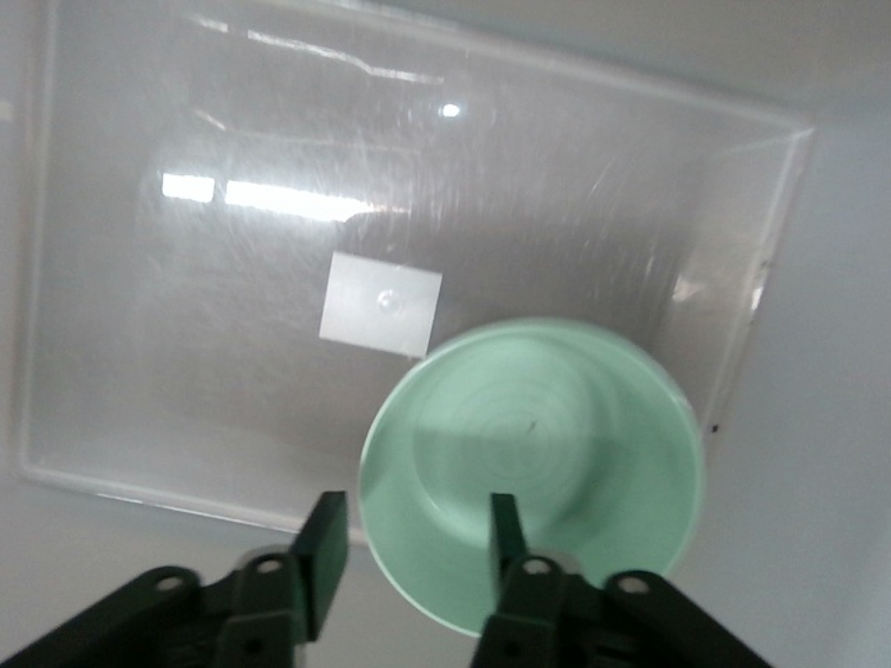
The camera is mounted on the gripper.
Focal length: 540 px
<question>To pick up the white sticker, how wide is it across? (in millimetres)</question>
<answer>46</answer>
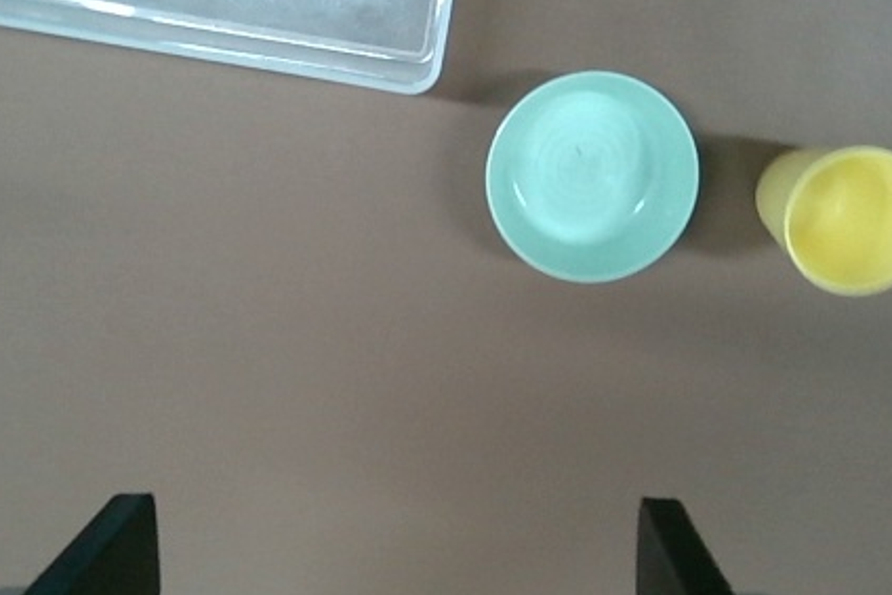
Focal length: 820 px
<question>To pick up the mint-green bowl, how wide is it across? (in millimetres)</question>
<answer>123</answer>
